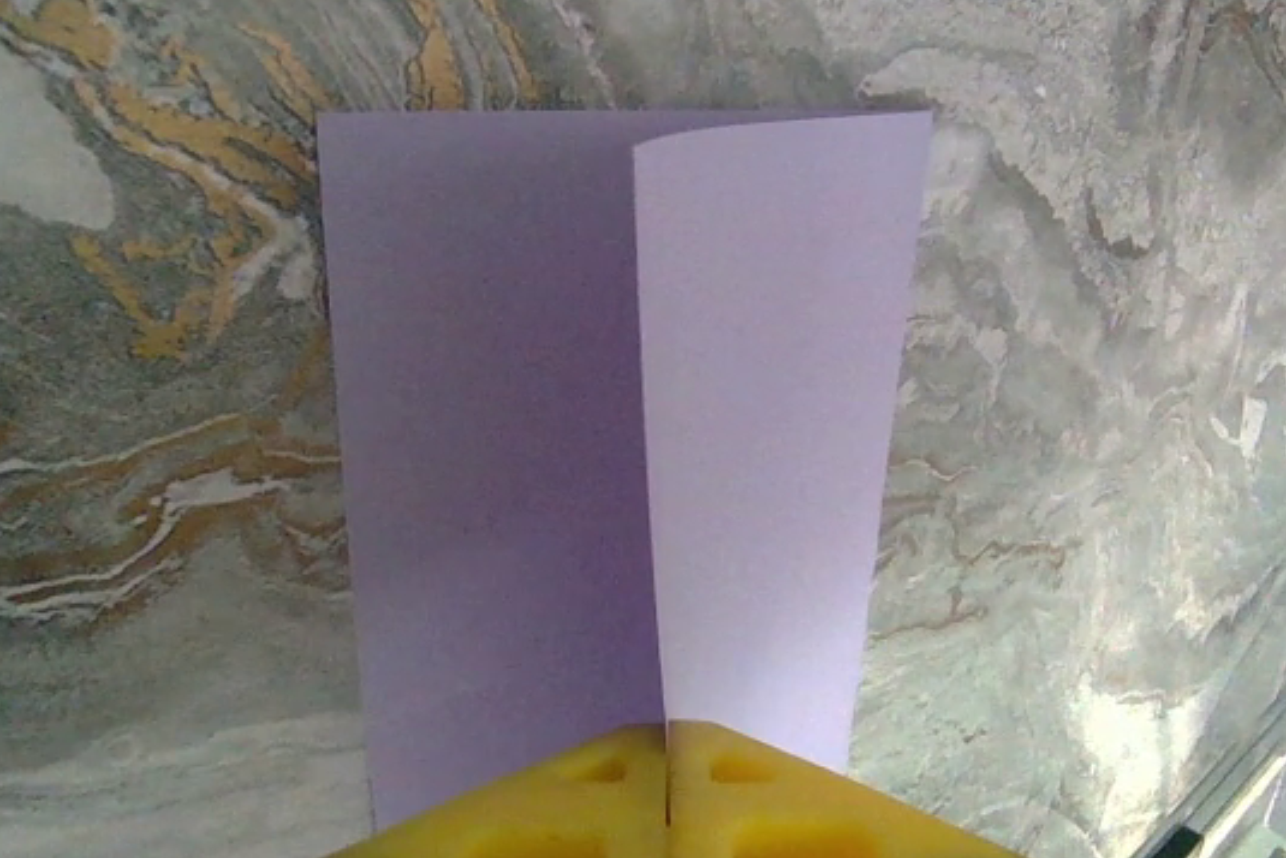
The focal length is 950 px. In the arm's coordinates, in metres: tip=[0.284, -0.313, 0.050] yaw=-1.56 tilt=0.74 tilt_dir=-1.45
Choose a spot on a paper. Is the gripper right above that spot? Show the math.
Paper: pixel (770, 397)
Where the gripper would land: (491, 644)
Offset right in the image ≈ 0.049 m
Offset up in the image ≈ 0.019 m
Image right, in the arm's axes = (cos(yaw), sin(yaw)) = (cos(-1.56), sin(-1.56)) = (0.011, -1.000)
Image up, in the arm's axes = (-sin(yaw), cos(yaw)) = (1.000, 0.011)
Move = offset right * image right + offset up * image up = 0.049 * (0.011, -1.000) + 0.019 * (1.000, 0.011) = (0.020, -0.049) m
Target = tip + move = (0.284, -0.313) + (0.020, -0.049) = (0.304, -0.362) m
Distance to move = sqrt(0.020^2 + (-0.049)^2) = 0.053 m
Lined up (within 0.02 m)? 0.053 >= 0.02, so no
